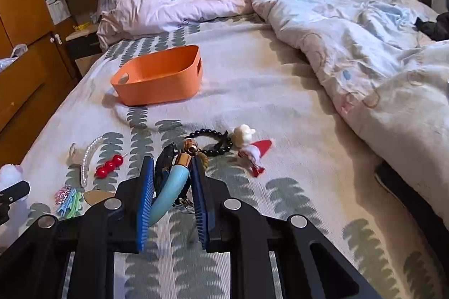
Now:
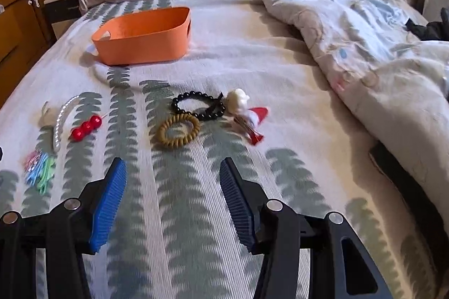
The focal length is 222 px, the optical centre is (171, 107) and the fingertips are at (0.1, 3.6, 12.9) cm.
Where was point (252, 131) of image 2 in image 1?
[254, 164]
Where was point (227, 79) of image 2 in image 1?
[236, 114]
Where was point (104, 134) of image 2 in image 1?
[125, 171]
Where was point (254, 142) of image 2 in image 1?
[255, 174]
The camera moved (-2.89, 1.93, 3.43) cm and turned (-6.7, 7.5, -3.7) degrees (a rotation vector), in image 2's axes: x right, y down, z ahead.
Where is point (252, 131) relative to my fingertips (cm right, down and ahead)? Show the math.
Same point in image 1: (254, 164)
Lens distortion: small
Without the rotation = (254, 164) rotated by (6.7, -7.5, 3.7) degrees = (218, 139)
Shift in x = 218 - 252 = -34 px
Pixels from centre = 218 - 171 = 47 px
Depth = (focal length * move right - pixels from centre * move ahead) / shift = (222 * (-2.89) - 47 * 3.43) / (-34) = (-641.58 - 161.21) / (-34) = -802.79 / (-34) = 23.6 cm
Right of the camera: about 9.1 cm
Down from the camera: about 2.7 cm
Offset = (right, down, depth) - fingertips = (9.1, 2.7, 23.6) - (0.1, 3.6, 12.9) = (9.0, -0.9, 10.7) cm
If I closed now, would that point be between the fingertips? no
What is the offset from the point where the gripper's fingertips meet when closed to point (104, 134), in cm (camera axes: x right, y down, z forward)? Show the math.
Same point in image 1: (125, 171)
Lens distortion: small
Without the rotation = (125, 171) rotated by (6.7, -7.5, 3.7) degrees = (92, 141)
Shift in x = 92 - 104 = -12 px
Pixels from centre = 92 - 171 = -79 px
Depth = (focal length * move right - pixels from centre * move ahead) / shift = (222 * (-2.89) - (-79) * 3.43) / (-12) = (-641.58 - (-270.97)) / (-12) = -370.61 / (-12) = 30.9 cm
Right of the camera: about -9.8 cm
Down from the camera: about 3.9 cm
Offset = (right, down, depth) - fingertips = (-9.8, 3.9, 30.9) - (0.1, 3.6, 12.9) = (-9.9, 0.3, 18.0) cm
If I closed now, would that point be between the fingertips? no
